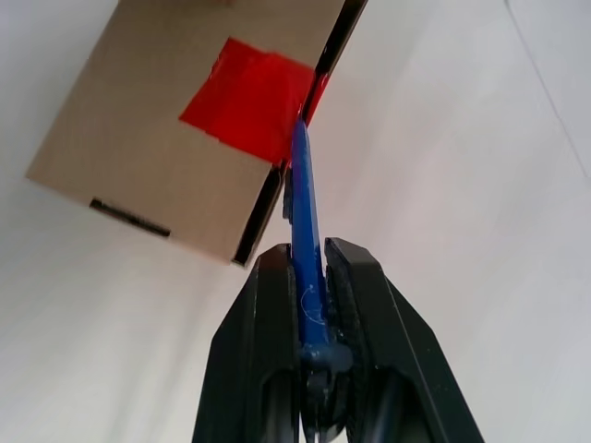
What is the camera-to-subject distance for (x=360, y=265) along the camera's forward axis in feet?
0.245

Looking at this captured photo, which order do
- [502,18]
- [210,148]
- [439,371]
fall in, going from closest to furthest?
[439,371], [210,148], [502,18]

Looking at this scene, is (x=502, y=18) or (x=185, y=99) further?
(x=502, y=18)

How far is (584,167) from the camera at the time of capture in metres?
0.255

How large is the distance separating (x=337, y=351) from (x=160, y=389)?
161mm

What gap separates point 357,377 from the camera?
0.197 feet

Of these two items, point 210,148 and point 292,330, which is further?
point 210,148

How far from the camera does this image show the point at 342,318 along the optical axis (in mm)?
69

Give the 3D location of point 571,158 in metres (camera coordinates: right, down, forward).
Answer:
(0.200, -0.045, 0.254)

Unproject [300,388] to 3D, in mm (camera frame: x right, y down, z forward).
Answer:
(2, 28, 61)

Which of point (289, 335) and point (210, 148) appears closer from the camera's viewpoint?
point (289, 335)

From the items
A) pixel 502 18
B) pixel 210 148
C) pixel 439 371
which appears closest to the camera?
pixel 439 371

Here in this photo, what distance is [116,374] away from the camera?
185 millimetres

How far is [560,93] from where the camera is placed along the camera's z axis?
0.257 metres

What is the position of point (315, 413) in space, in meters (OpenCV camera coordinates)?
(0.005, 0.034, 0.063)

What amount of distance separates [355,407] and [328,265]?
0.097ft

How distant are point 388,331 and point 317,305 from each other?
0.015 m

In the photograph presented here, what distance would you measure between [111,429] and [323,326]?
0.572 feet

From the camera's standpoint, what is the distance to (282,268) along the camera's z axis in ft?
0.248

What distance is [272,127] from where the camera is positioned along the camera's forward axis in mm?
127

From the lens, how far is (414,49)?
23.3 cm
